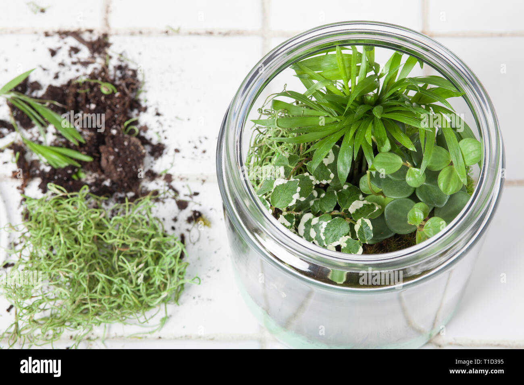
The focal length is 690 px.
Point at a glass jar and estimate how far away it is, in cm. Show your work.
Position in the image: (337, 278)
Edge pixels: (340, 346), (374, 24)
Apparent size = √((374 − 340)² + (346 − 24)²) = 324 px
Physical size ≈ 15.4 cm
Depth = focal length × physical size / apparent size = 690 × 15.4 / 324 = 32.8 cm
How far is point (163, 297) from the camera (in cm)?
45.3
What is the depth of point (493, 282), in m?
0.459
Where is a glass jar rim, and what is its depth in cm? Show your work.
Position in the image: (380, 38)
Edge pixels: (219, 137), (502, 160)
Apparent size = √((502 − 219)² + (160 − 137)²) = 284 px
Physical size ≈ 13.2 cm
Depth = focal length × physical size / apparent size = 690 × 13.2 / 284 = 32.1 cm
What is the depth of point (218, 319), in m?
0.464
